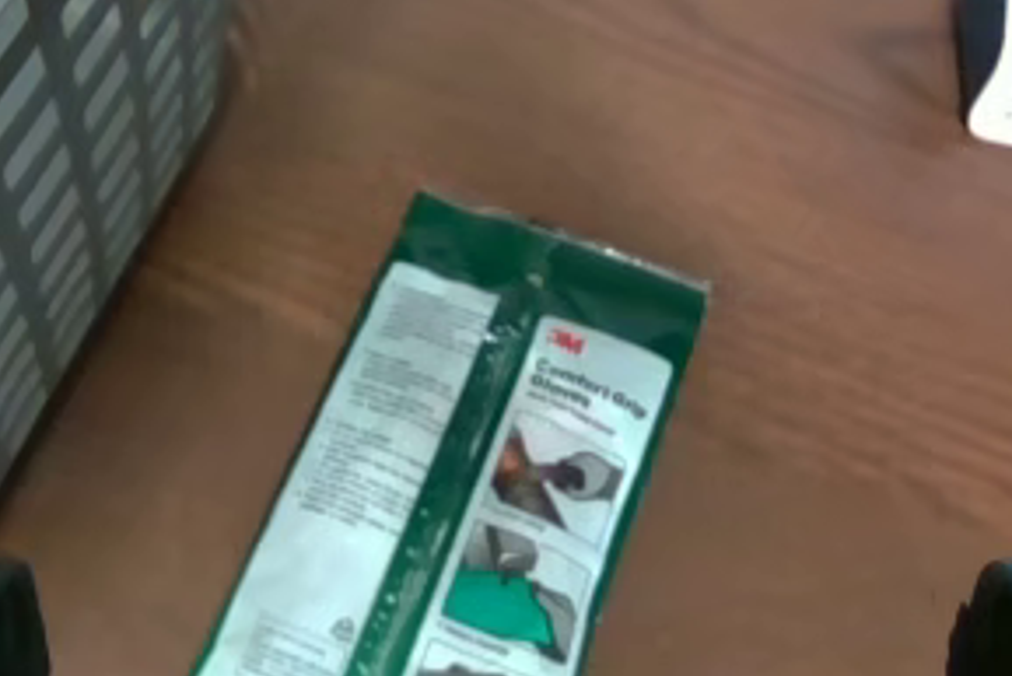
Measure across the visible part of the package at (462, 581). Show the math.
Actual size ~ 13.0 cm
Opposite edges: (269, 517), (592, 625)
Apparent size = sqrt((592 - 269)**2 + (625 - 517)**2) = 341 px
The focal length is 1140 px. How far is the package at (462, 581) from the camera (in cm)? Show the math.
Depth = focal length * actual size / apparent size = 1140 * 13.0 / 341 = 43.5 cm
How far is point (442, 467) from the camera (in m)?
0.454
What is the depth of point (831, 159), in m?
0.569
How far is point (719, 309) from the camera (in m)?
0.520
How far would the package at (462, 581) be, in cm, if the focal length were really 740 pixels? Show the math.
Depth = focal length * actual size / apparent size = 740 * 13.0 / 341 = 28.2 cm
